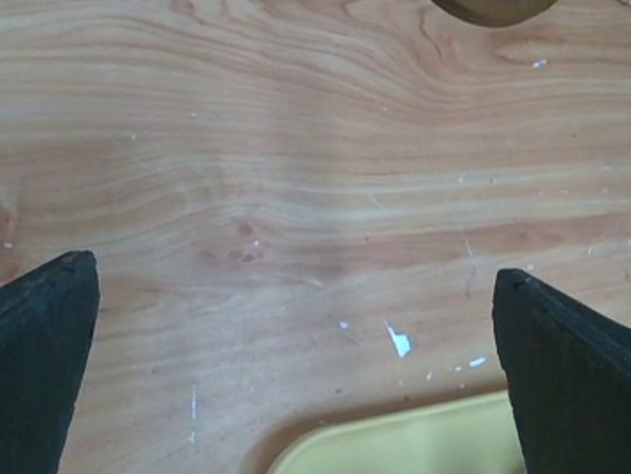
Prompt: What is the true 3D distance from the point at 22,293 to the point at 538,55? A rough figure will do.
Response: ~30cm

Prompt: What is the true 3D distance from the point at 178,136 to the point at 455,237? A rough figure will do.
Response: ~13cm

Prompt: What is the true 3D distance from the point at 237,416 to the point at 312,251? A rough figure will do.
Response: ~7cm

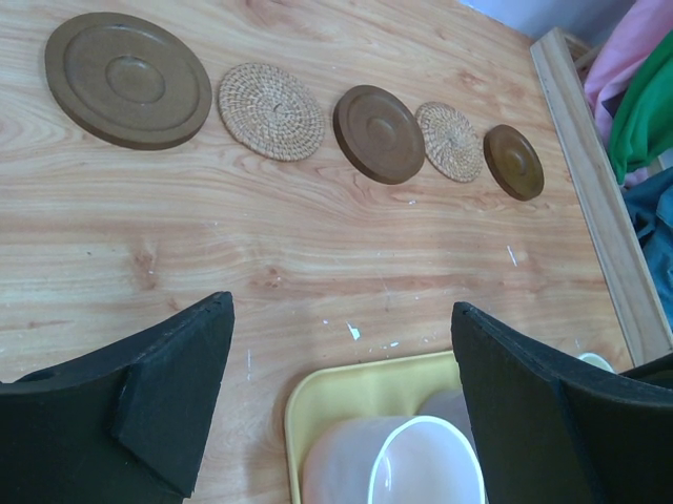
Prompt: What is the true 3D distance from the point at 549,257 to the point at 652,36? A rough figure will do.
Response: ~36cm

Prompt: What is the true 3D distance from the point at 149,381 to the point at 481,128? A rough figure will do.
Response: ~55cm

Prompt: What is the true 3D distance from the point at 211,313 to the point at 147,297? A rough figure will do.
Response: ~16cm

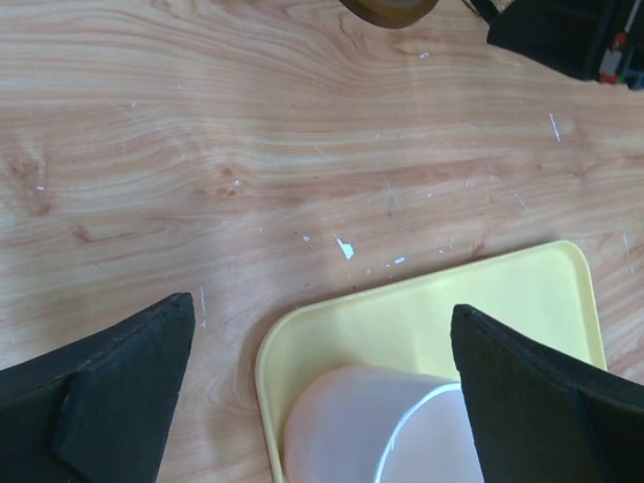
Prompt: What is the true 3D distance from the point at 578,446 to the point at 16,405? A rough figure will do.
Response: ~9cm

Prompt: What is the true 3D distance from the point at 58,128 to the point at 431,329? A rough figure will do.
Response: ~24cm

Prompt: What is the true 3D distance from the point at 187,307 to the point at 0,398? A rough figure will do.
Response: ~8cm

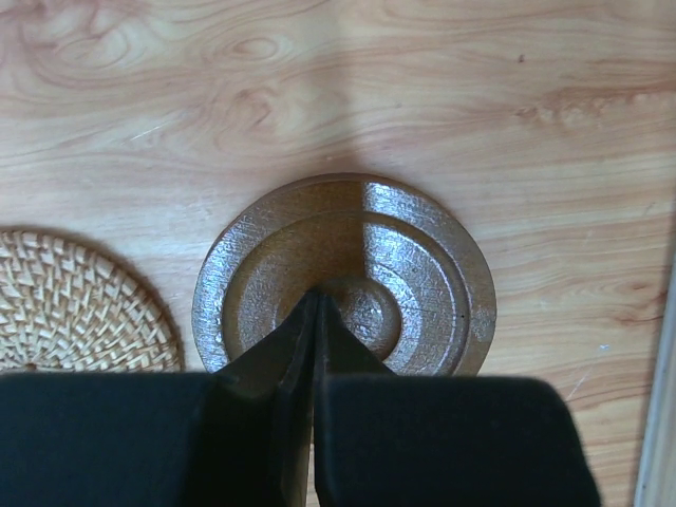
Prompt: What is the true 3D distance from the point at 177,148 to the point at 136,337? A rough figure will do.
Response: ~7cm

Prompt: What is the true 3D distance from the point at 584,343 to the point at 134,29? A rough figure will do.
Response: ~20cm

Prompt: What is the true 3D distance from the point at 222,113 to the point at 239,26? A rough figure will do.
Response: ~3cm

